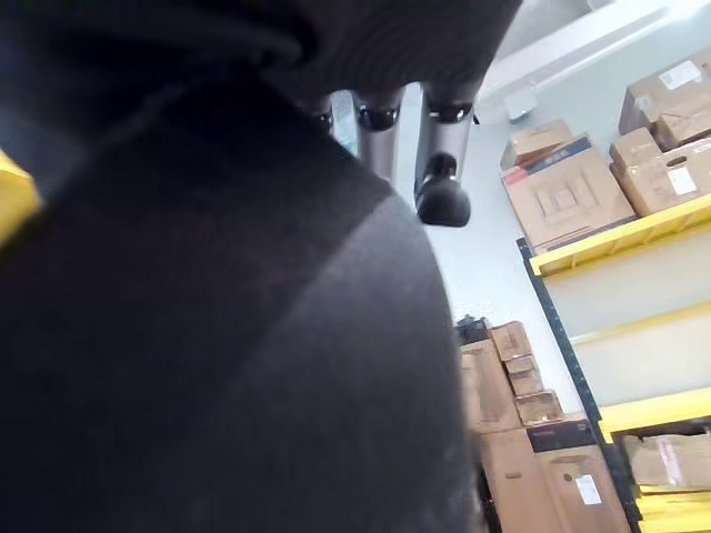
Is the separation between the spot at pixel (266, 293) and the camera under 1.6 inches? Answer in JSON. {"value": false}
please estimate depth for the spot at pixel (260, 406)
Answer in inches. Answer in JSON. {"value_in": 2.9}
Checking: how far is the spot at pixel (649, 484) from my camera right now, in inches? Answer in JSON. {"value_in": 40.4}
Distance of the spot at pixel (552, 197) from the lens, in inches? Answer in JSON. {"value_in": 63.4}
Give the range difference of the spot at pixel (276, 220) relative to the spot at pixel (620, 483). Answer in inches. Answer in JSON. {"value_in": -39.3}
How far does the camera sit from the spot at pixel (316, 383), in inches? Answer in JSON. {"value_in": 3.1}
